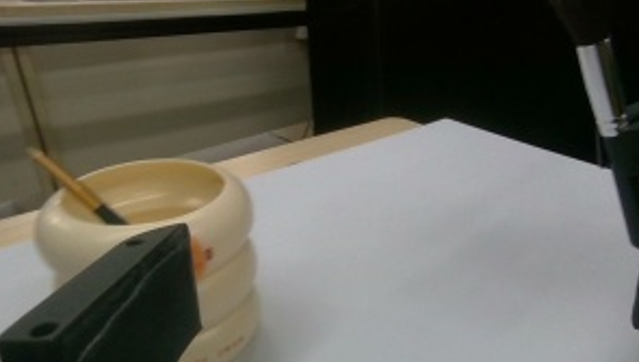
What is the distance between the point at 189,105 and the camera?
1683 millimetres

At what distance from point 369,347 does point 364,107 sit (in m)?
1.402

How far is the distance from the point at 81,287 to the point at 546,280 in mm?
340

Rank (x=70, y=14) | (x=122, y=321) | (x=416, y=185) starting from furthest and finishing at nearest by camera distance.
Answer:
(x=70, y=14) → (x=416, y=185) → (x=122, y=321)

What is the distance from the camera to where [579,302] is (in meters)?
0.311

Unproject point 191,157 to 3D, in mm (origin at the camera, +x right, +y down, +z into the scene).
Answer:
(-454, -82, 1753)

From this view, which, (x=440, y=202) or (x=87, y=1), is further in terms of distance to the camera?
(x=87, y=1)

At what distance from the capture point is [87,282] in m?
0.070

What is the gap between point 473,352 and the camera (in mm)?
272

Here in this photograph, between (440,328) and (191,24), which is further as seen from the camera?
(191,24)

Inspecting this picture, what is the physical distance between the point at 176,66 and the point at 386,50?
2.248 feet

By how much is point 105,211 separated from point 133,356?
19.7 centimetres

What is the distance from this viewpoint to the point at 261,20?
4.264ft

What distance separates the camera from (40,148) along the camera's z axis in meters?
1.396

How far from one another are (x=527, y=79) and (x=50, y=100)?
1266mm

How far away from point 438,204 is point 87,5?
4.127ft

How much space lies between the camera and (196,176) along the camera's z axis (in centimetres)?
28.5

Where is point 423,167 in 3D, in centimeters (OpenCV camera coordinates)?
(11.9, -1.4, 52.6)

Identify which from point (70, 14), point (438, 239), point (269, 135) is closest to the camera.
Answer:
point (438, 239)

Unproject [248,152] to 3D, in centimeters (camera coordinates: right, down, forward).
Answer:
(-28.2, -11.0, 194.7)

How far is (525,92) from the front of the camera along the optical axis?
1117mm

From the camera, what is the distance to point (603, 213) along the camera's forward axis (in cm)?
42.8

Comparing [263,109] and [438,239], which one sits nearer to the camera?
[438,239]
